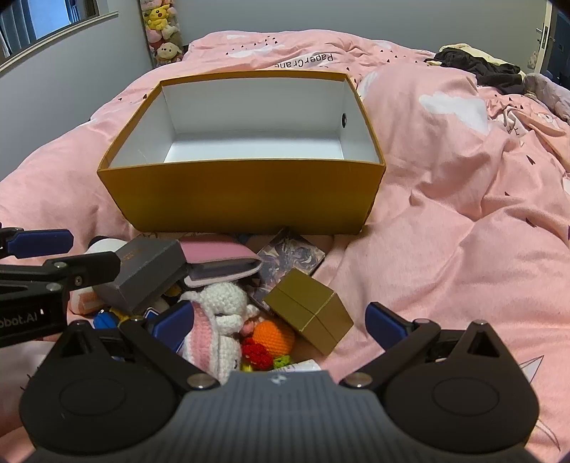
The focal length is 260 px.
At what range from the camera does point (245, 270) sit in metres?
0.25

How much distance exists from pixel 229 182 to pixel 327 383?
0.730ft

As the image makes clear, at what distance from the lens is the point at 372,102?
1.185 ft

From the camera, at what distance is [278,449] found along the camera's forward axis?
0.03m

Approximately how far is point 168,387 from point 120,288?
0.511 ft

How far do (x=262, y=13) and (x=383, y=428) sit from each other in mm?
2133

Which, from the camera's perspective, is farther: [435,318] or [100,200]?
[100,200]

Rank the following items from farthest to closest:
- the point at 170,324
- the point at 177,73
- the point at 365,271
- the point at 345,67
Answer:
the point at 177,73 → the point at 345,67 → the point at 365,271 → the point at 170,324

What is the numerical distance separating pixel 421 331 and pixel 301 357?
18.2cm

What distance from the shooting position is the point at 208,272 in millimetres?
239

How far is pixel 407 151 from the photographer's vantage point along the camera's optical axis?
0.946 feet

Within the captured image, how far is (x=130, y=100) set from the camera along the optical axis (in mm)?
513

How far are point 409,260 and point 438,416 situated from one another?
215mm

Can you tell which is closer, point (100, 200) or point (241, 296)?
point (241, 296)

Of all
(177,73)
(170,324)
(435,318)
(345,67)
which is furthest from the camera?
(177,73)

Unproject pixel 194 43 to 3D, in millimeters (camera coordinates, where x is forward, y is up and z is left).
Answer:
(863, 831, 362)

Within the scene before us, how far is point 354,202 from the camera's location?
0.27m

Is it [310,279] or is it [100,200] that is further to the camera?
[100,200]

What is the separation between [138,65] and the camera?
1.45m

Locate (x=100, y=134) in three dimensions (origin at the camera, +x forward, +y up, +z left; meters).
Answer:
(0.350, 0.179, 0.303)

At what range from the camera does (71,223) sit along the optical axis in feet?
0.84

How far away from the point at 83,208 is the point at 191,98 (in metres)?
0.24

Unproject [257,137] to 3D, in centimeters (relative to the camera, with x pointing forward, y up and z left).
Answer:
(42.0, 16.9, 3.7)
